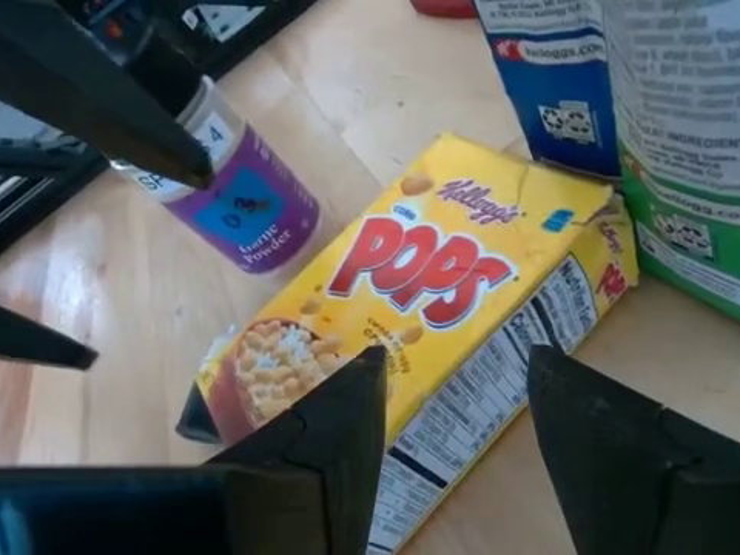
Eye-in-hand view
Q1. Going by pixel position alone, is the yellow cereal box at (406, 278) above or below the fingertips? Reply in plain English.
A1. The yellow cereal box at (406, 278) appears above the fingertips in the picture.

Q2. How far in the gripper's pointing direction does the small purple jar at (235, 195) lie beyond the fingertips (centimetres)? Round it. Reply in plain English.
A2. To be level with the small purple jar at (235, 195), the gripper must still advance 9 cm.

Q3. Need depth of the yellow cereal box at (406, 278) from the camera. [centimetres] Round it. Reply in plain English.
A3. Relative to the camera, the yellow cereal box at (406, 278) sits at a depth of 14 cm.

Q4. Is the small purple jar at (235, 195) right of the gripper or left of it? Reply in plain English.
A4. Measured against the claw, the small purple jar at (235, 195) lies left.

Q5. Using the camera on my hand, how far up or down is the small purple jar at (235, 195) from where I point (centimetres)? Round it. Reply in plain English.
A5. In the end effector frame, the vertical misalignment between the approach axis and the small purple jar at (235, 195) is 2 cm up.

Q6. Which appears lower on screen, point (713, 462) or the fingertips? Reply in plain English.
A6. In the picture, point (713, 462) appears lower than the fingertips.

